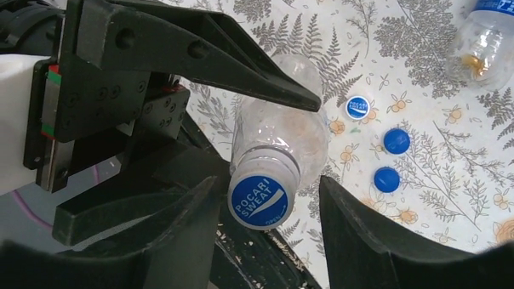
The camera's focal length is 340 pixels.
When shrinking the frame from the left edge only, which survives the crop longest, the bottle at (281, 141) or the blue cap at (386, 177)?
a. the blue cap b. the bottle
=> a
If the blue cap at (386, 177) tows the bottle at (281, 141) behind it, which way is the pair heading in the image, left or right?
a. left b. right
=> b
